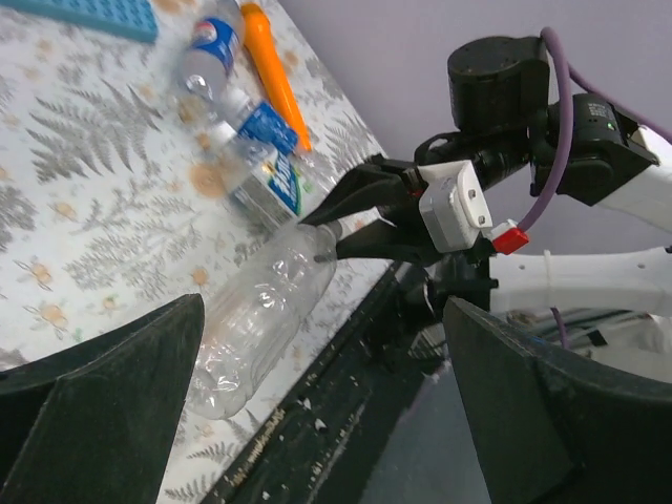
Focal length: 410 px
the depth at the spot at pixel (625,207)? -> 35.0 centimetres
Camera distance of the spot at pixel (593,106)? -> 33.2 centimetres
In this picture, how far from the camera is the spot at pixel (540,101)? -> 31.0 centimetres
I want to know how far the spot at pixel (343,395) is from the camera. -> 48.4 centimetres
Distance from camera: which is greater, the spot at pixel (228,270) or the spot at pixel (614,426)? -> the spot at pixel (228,270)
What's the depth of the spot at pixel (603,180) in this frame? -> 31.8 centimetres
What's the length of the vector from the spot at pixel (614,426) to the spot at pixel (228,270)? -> 41.0 centimetres
